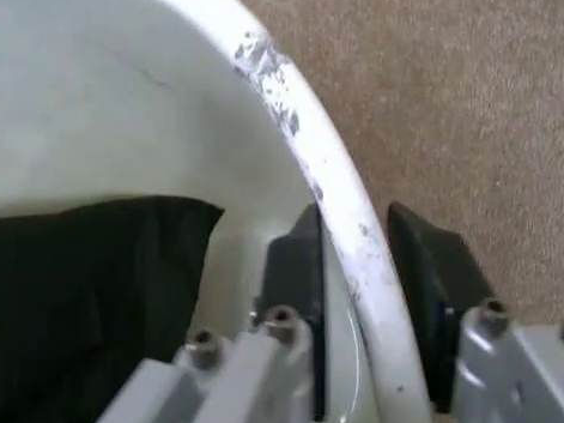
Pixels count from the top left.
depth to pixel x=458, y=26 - 13 inches
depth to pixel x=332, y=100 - 15 inches
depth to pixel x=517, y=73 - 13 inches
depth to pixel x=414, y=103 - 14 inches
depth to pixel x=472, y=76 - 13 inches
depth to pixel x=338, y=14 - 15 inches
